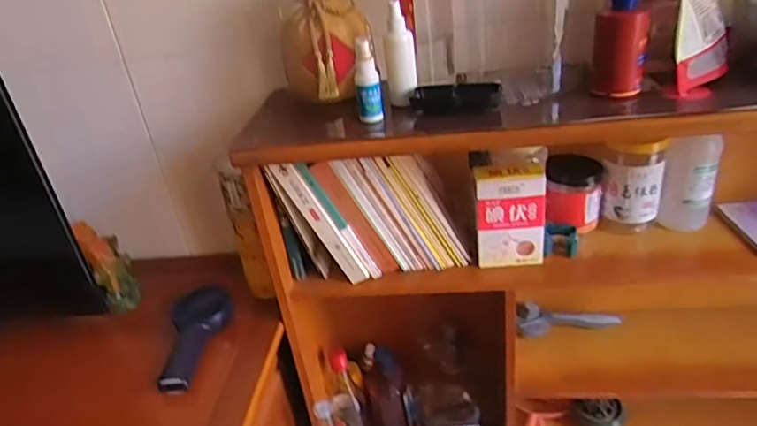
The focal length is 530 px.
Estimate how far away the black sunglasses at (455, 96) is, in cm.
68.6
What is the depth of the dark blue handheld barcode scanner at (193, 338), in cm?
76.5
